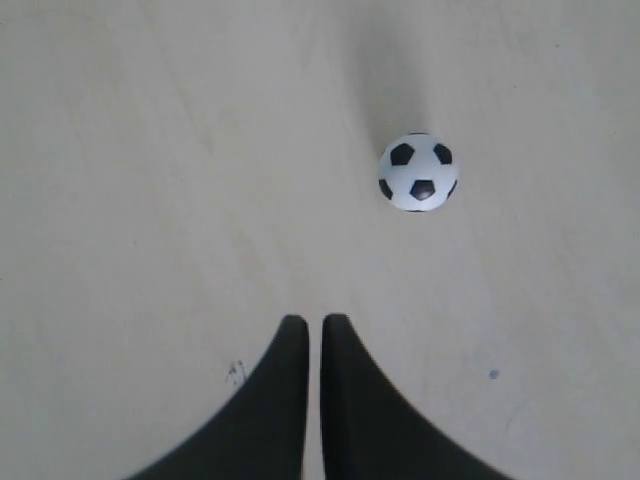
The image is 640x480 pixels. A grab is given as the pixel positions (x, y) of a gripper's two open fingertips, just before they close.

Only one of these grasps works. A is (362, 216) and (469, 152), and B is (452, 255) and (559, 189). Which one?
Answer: A

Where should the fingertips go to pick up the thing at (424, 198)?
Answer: [[389, 118], [430, 232]]

